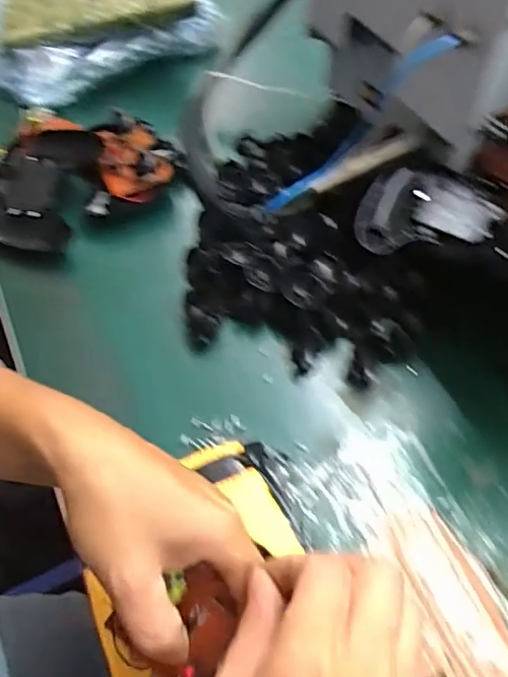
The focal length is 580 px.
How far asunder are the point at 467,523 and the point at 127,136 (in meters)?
0.43

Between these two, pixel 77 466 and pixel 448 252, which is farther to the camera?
pixel 448 252

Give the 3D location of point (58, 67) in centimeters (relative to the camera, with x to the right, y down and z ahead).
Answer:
(-19.5, -27.1, 57.3)

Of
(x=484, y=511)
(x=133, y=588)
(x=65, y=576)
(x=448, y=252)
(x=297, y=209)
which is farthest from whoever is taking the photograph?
(x=65, y=576)

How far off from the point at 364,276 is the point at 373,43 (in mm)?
218

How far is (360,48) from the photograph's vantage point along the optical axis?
533mm

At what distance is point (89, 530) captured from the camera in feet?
0.78

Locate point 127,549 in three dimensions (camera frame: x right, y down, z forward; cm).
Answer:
(-5.2, 8.6, 23.5)

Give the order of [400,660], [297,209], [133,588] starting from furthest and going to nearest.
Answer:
[297,209]
[133,588]
[400,660]

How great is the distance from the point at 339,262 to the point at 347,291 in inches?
1.03

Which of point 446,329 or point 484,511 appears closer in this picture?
point 484,511

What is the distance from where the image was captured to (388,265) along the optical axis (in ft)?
1.49

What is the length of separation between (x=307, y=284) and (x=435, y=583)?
0.730 ft

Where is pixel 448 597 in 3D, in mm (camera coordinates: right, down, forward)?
(118, 157, 349)

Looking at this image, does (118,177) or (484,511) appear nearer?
(484,511)

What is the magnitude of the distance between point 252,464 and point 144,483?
5.28 inches

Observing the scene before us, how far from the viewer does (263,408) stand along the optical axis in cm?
41.1

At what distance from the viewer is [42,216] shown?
495 mm

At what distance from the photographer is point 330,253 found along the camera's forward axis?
459mm

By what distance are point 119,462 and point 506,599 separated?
0.25 m

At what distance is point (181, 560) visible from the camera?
9.66 inches

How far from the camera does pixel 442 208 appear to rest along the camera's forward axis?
1.499 ft

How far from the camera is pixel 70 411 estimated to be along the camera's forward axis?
27.1cm
